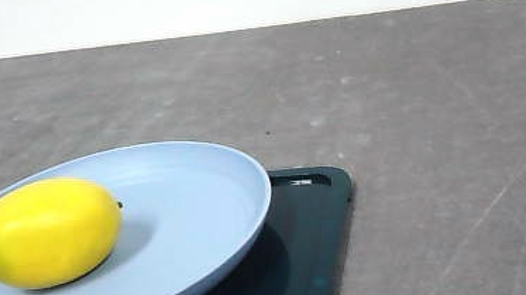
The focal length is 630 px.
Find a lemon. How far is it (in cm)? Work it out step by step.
Pixel: (50, 230)
Edge pixels: (28, 184), (61, 283)
Span in pixels = sqrt((61 - 28)^2 + (283 - 184)^2) = 104 px
True span ≈ 5.8 cm
Depth = focal length * true span / span in pixels = 630 * 5.8 / 104 = 35.1 cm
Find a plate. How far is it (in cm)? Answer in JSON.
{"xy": [193, 196], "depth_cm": 41.7}
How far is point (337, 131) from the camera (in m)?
0.492
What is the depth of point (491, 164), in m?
0.414
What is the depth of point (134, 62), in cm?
72.0
